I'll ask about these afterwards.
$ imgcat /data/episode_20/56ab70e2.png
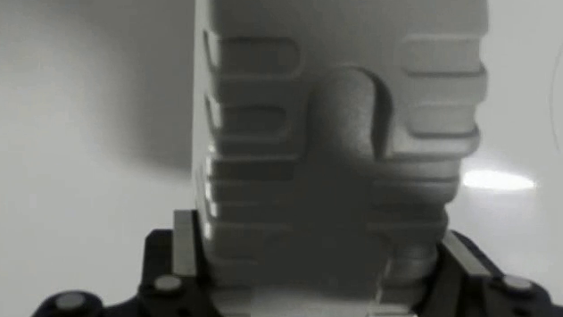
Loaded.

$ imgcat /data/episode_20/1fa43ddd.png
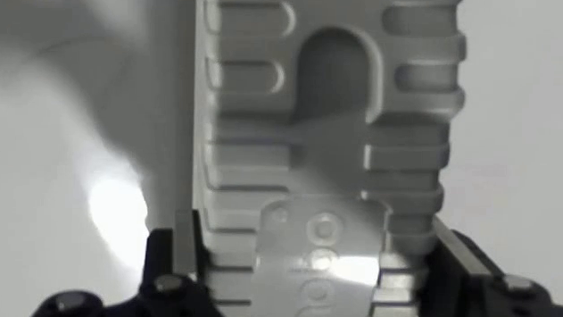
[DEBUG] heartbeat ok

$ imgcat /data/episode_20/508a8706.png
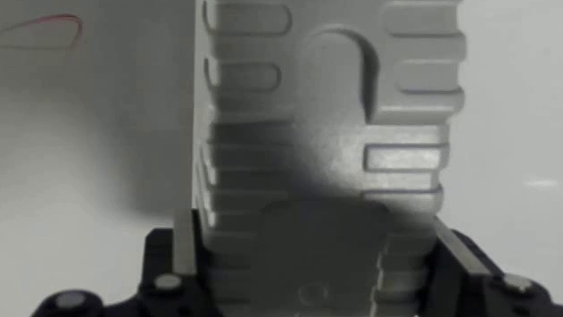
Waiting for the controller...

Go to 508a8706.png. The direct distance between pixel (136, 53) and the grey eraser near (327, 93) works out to 18.8 centimeters.
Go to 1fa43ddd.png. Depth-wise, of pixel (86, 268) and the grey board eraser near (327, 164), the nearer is the grey board eraser near (327, 164).
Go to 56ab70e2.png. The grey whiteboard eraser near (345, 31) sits 12.8 centimeters from the camera.
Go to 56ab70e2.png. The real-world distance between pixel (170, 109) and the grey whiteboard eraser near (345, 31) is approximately 18.8 centimeters.
